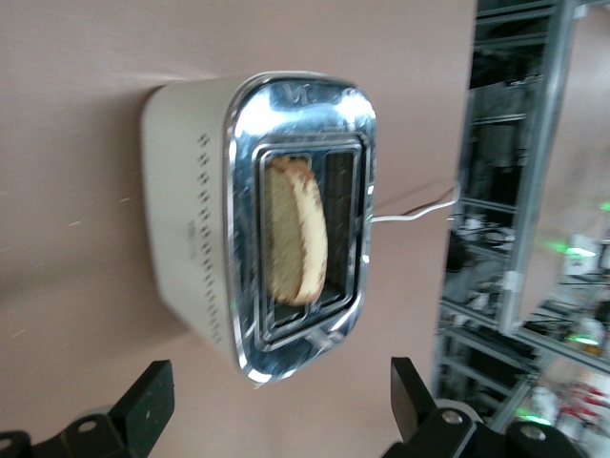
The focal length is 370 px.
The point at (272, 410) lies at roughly 591 mm from the camera.
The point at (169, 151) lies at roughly 302 mm from the camera.
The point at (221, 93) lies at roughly 246 mm from the camera.
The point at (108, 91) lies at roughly 335 mm from the camera.
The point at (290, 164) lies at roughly 252 mm from the camera.
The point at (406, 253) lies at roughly 754 mm from the camera.
